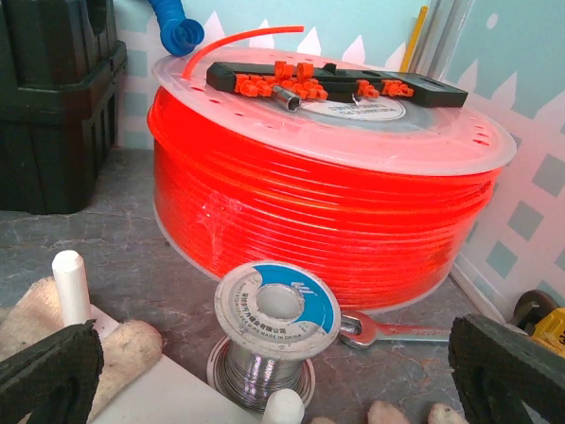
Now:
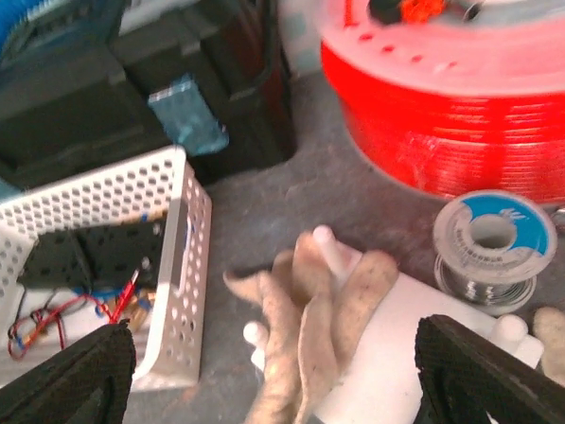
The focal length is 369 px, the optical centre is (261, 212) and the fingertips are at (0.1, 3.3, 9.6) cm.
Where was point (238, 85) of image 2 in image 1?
[37, 77]
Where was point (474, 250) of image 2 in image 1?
[257, 317]
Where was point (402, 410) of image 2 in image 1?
out of view
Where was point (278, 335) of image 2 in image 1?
out of view
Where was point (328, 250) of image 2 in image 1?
[72, 289]
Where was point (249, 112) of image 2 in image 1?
[39, 115]
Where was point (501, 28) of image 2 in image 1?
[313, 121]
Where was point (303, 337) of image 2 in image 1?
out of view
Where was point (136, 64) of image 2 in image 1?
out of view
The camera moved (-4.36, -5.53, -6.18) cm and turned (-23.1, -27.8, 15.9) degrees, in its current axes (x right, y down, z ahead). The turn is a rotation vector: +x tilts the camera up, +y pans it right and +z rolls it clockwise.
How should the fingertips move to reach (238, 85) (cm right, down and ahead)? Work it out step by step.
In image 1: (37, 77)
Lens distortion: small
Without the rotation = (37, 77) rotated by (23.1, 27.8, -15.9) degrees = (169, -32)
Disparity in y = -32 - 85 = -117 px
Pixels from centre = -32 - 212 = -244 px
Depth = (focal length × move down - pixels from centre × move ahead) / disparity = (369 × (-5.53) - (-244) × (-6.18)) / (-117) = (-2040.57 - 1507.92) / (-117) = -3548.49 / (-117) = 30.3 cm
Right of the camera = (x - centre x) × depth / focal length = (238 - 261) × 30.3 / 369 = -1.9 cm
Down from the camera = (y - centre y) × depth / focal length = (85 - 212) × 30.3 / 369 = -10.4 cm
From the fingertips = (right, down, depth) - fingertips = (-1.9, -10.4, 30.3) - (0.1, 3.3, 9.6) = (-2.0, -13.7, 20.7) cm
Between the fingers? no
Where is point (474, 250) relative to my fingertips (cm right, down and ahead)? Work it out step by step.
In image 1: (257, 317)
Lens distortion: small
Without the rotation = (257, 317) rotated by (23.1, 27.8, -15.9) degrees = (459, 137)
Disparity in y = 137 - 250 = -113 px
Pixels from centre = 137 - 212 = -75 px
Depth = (focal length × move down - pixels from centre × move ahead) / disparity = (369 × (-5.53) - (-75) × (-6.18)) / (-113) = (-2040.57 - 463.5) / (-113) = -2504.07 / (-113) = 22.2 cm
Right of the camera = (x - centre x) × depth / focal length = (474 - 261) × 22.2 / 369 = 12.8 cm
Down from the camera = (y - centre y) × depth / focal length = (250 - 212) × 22.2 / 369 = 2.3 cm
From the fingertips = (right, down, depth) - fingertips = (12.8, 2.3, 22.2) - (0.1, 3.3, 9.6) = (12.7, -1.0, 12.6) cm
Between the fingers? no
